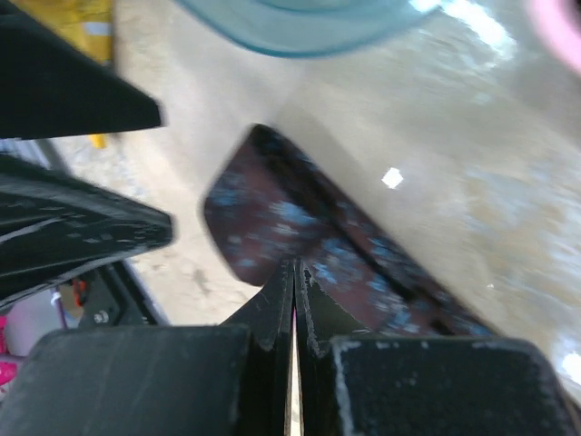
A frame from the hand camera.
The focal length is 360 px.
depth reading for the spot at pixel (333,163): 20.1 centimeters
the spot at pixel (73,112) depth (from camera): 16.4 centimeters
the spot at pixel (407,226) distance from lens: 18.4 centimeters
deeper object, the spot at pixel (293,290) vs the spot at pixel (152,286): the spot at pixel (152,286)
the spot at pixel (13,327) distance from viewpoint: 58.1 centimeters
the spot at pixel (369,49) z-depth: 17.8 centimeters
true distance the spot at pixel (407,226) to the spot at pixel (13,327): 68.0 centimeters
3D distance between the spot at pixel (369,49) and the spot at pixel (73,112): 14.5 centimeters
